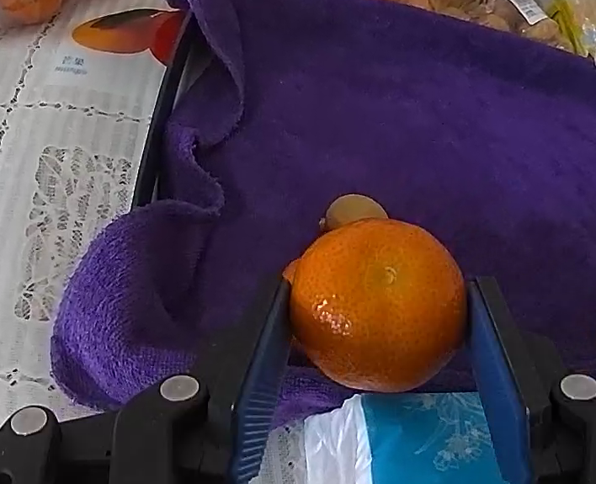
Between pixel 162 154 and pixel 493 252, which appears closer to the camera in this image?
pixel 162 154

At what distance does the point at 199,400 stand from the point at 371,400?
5.7 centimetres

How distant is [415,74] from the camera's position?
0.907 feet

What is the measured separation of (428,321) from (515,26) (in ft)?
0.844

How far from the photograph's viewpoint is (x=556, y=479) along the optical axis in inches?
2.55

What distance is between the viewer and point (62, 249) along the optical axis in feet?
0.600

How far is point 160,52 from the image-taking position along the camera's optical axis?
0.810ft

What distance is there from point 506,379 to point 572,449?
17 mm

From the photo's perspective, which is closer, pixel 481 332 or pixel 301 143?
pixel 481 332

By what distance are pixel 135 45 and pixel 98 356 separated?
6.65 inches

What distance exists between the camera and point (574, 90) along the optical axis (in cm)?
29.0

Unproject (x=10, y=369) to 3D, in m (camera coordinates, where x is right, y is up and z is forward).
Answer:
(-0.100, -0.047, 0.156)

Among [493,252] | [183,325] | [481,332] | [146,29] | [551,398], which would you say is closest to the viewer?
[551,398]

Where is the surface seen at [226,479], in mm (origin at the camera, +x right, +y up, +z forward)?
(-12, -36, 72)

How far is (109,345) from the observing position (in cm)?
13.7

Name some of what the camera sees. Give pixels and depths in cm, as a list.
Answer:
- mandarin [379,304]: 10.5 cm

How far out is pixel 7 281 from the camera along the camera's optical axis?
0.170m

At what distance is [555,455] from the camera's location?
0.221ft
